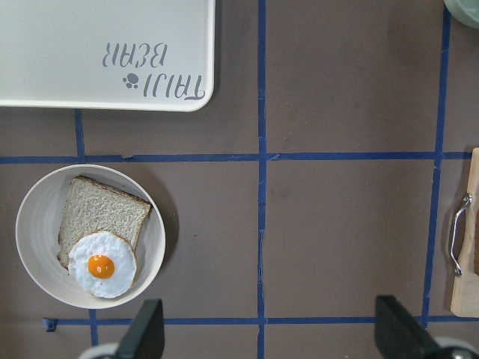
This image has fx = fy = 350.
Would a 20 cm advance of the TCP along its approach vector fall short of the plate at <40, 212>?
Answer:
yep
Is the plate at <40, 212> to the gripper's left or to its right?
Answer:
left
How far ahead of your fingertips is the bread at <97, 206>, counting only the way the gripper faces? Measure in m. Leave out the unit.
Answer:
0.299
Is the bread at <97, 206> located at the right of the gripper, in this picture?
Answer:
nope
